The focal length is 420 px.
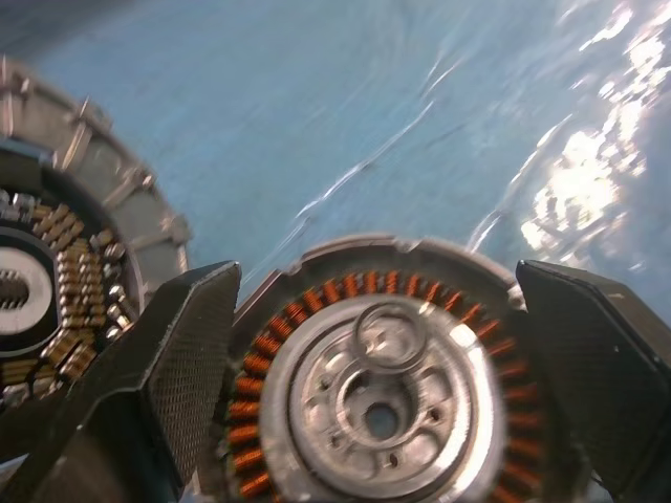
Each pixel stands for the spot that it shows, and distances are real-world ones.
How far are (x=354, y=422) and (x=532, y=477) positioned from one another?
4.3 centimetres

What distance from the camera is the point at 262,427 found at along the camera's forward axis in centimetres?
10.7

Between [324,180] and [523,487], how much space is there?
0.473ft

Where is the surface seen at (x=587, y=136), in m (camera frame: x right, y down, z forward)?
(0.120, -0.056, 0.194)

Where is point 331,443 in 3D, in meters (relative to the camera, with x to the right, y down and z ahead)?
(-0.001, 0.047, 0.102)

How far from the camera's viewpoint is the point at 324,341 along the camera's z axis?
0.385ft

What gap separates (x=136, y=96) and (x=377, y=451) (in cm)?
25.9

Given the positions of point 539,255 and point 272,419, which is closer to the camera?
point 272,419

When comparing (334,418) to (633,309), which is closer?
(633,309)

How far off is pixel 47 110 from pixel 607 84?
25.0 cm

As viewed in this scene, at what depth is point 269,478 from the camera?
0.100 meters

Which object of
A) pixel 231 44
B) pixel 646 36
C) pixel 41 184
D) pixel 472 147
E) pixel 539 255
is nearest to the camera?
pixel 41 184

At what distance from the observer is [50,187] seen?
10.4 cm

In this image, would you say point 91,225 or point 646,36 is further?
point 646,36

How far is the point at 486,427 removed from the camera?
0.327 ft

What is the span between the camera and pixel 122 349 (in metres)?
0.064

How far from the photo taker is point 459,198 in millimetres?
181

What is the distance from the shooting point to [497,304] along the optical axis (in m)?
0.118

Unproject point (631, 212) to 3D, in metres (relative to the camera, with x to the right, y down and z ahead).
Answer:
(0.120, -0.017, 0.165)

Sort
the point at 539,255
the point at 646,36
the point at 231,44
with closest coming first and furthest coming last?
the point at 539,255 < the point at 646,36 < the point at 231,44

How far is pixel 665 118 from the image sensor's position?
7.77 inches

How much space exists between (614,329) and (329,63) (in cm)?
23.6

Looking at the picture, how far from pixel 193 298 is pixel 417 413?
0.203 feet
